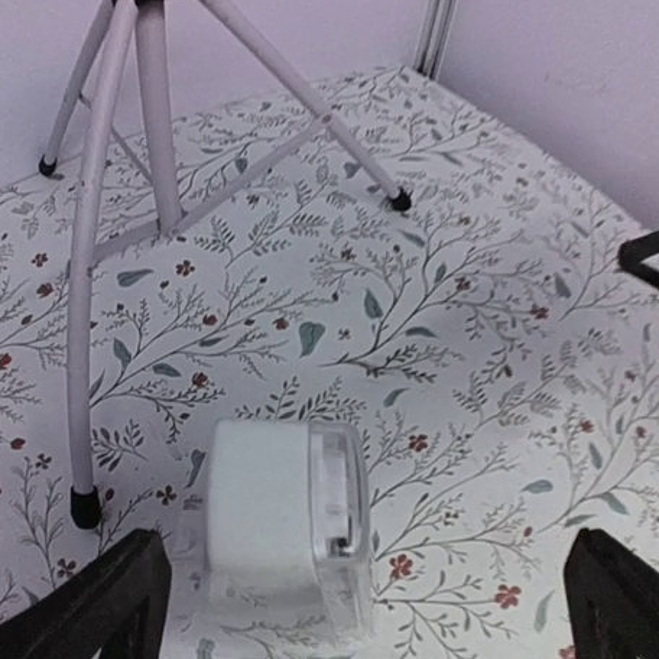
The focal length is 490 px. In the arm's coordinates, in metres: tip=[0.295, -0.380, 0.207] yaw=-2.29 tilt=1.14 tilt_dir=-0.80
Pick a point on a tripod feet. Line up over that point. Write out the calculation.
Tripod feet: at (85, 506)
Going straight down, the gripper lands at: (361, 568)
Offset right in the image ~ -0.137 m
Offset up in the image ~ 0.046 m
Image right, in the arm's axes = (cos(yaw), sin(yaw)) = (cos(-2.29), sin(-2.29)) = (-0.659, -0.752)
Image up, in the arm's axes = (-sin(yaw), cos(yaw)) = (0.752, -0.659)
Move = offset right * image right + offset up * image up = -0.137 * (-0.659, -0.752) + 0.046 * (0.752, -0.659) = (0.125, 0.073) m
New position = tip + move = (0.295, -0.380) + (0.125, 0.073) = (0.420, -0.307) m
Distance to move = sqrt(0.125**2 + 0.073**2) = 0.145 m
Lined up before moving (within 0.02 m)? 0.145 >= 0.02, so no
